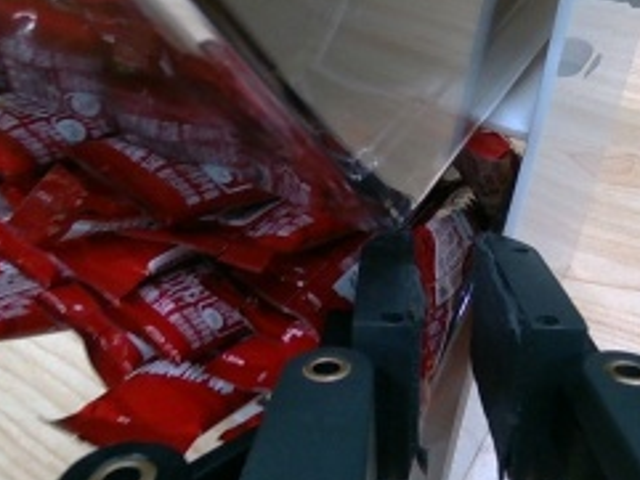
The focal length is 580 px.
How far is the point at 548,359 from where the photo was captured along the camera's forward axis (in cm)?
7.2

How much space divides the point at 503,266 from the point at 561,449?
0.03 m

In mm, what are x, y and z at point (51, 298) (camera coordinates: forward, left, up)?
(123, 53, -12)

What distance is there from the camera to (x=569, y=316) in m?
0.07

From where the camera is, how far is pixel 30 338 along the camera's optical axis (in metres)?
0.25

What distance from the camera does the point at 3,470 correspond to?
20.7 centimetres

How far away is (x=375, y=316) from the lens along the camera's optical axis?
0.07 metres

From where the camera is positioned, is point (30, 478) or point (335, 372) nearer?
point (335, 372)

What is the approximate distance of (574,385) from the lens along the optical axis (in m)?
0.07

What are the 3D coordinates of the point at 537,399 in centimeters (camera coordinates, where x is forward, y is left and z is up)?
(7.4, -2.9, -2.1)

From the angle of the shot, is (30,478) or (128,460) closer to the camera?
(128,460)

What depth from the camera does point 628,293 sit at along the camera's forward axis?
21.7 cm

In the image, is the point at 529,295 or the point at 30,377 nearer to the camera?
the point at 529,295

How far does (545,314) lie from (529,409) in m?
0.01

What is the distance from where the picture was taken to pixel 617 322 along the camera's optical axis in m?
0.21

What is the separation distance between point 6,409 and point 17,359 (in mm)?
22

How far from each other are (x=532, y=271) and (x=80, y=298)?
0.09 meters

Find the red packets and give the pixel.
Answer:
(102, 171)
